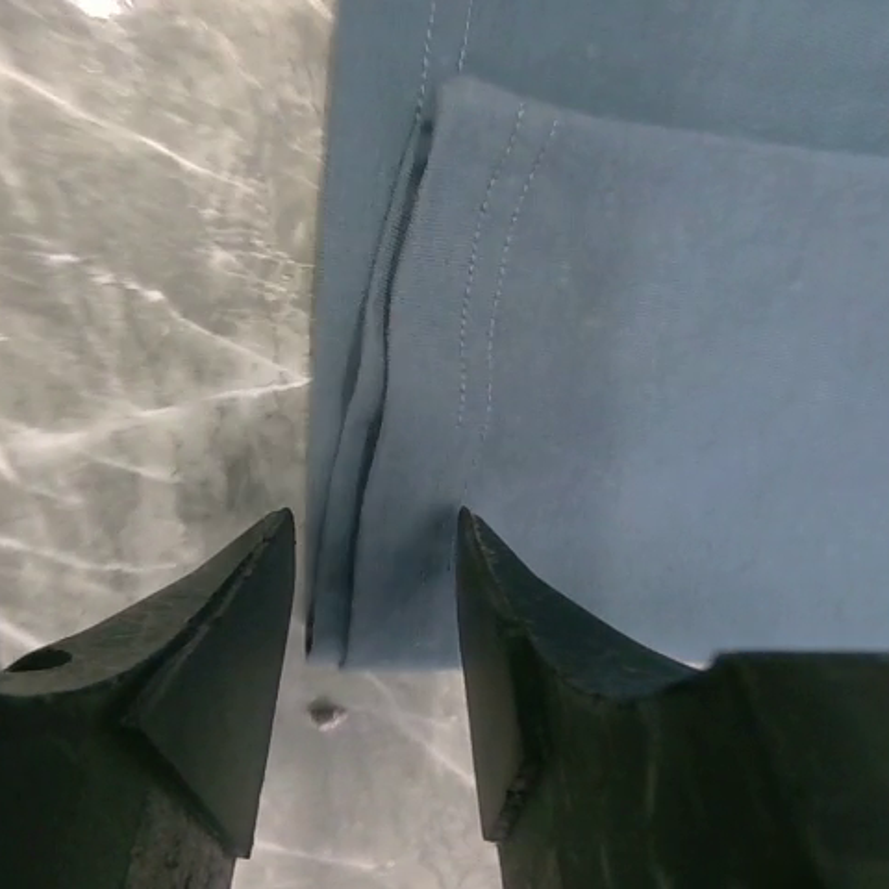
Operator: Is the fingertip distance to the cloth @ (847,82) shorter than 0.06 meters?
Options: No | Yes
Robot: No
